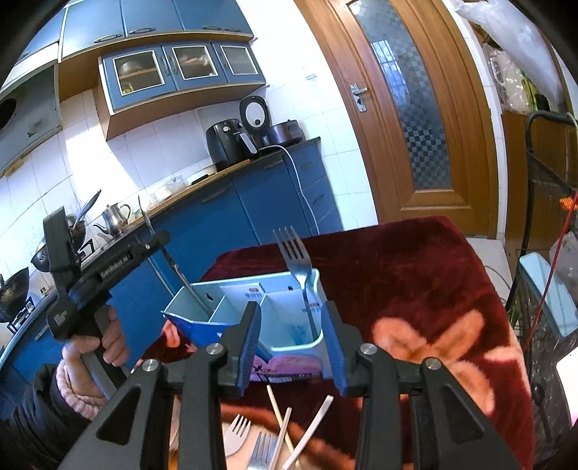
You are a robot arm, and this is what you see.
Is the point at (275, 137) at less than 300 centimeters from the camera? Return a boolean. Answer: true
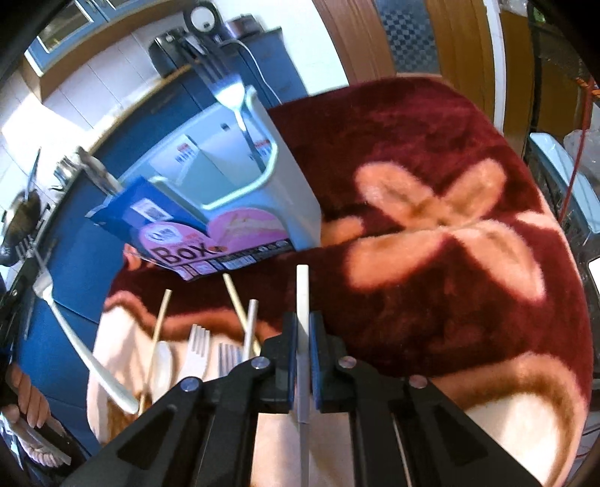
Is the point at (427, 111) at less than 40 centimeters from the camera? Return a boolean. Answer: true
